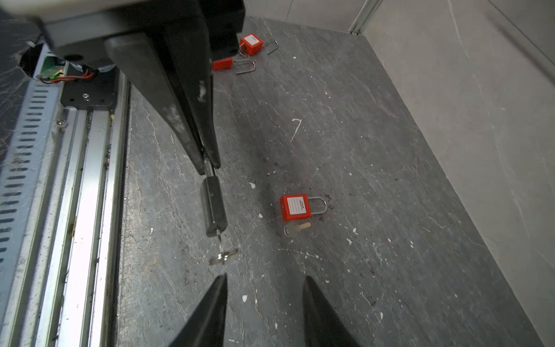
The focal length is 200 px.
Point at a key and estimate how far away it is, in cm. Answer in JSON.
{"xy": [291, 229], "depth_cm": 32.9}
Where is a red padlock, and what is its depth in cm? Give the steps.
Pixel: (295, 206)
Endpoints: (302, 194), (305, 218)
Size in pixels = √((305 - 302)² + (218 - 194)²) = 24 px
Physical size ≈ 3.9 cm
Depth = focal length · physical size / size in pixels = 200 · 3.9 / 24 = 32.5 cm
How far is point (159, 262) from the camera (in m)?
0.263
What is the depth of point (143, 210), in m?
0.283
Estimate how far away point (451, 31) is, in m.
0.486
